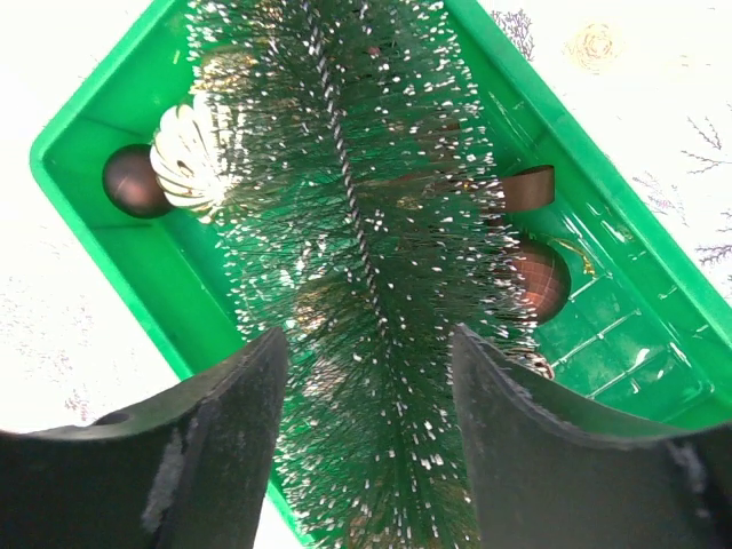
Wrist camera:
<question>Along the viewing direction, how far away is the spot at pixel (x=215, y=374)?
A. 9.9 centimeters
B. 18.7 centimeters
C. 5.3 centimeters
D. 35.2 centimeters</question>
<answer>A.</answer>
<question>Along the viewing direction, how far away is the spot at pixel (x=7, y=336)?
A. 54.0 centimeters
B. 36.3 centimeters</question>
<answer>B.</answer>
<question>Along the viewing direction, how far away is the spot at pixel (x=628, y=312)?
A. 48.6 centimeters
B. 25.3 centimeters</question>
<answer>B.</answer>
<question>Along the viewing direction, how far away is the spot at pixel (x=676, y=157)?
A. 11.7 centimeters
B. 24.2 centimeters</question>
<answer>B.</answer>
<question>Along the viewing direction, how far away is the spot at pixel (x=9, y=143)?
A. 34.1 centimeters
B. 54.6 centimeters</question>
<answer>A.</answer>
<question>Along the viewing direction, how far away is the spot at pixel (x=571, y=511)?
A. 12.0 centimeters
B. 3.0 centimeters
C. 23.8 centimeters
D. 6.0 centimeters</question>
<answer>D.</answer>
